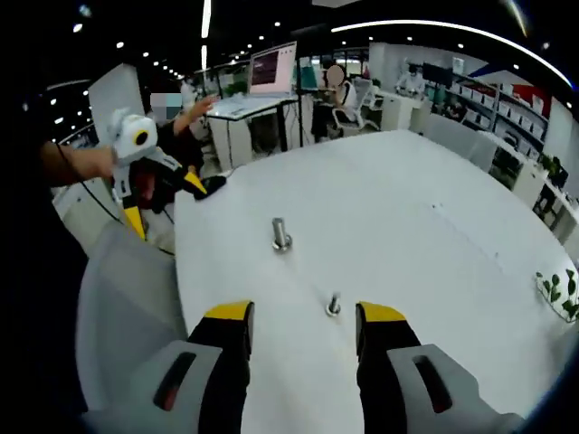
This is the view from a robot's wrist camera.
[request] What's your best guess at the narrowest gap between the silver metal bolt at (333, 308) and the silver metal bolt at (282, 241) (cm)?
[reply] 12.3 cm
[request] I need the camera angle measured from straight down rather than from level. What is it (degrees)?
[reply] 49 degrees
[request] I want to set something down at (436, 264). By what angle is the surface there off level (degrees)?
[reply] 0 degrees
